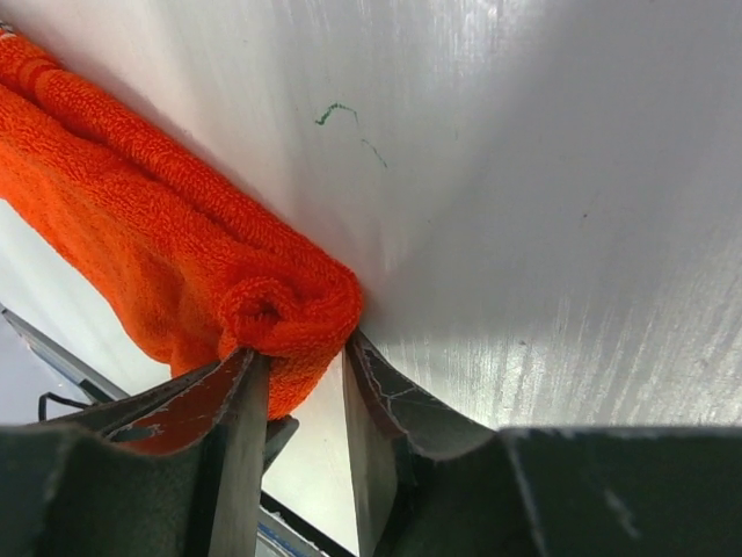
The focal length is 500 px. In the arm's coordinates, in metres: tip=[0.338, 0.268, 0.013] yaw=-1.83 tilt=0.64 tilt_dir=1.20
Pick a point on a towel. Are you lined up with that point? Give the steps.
Towel: at (216, 283)
Going straight down, the gripper lands at: (305, 336)
Error right in the image ≈ -0.023 m
Error up in the image ≈ 0.017 m
Image right, in the arm's axes = (cos(yaw), sin(yaw)) = (cos(-1.83), sin(-1.83)) = (-0.256, -0.967)
Image up, in the arm's axes = (-sin(yaw), cos(yaw)) = (0.967, -0.256)
Move = error right * image right + error up * image up = -0.023 * (-0.256, -0.967) + 0.017 * (0.967, -0.256) = (0.022, 0.018) m
Goal = tip + move = (0.338, 0.268) + (0.022, 0.018) = (0.360, 0.286) m
Length of the move = sqrt(0.022^2 + 0.018^2) = 0.028 m
Lined up (within 0.02 m)? 0.028 >= 0.02, so no
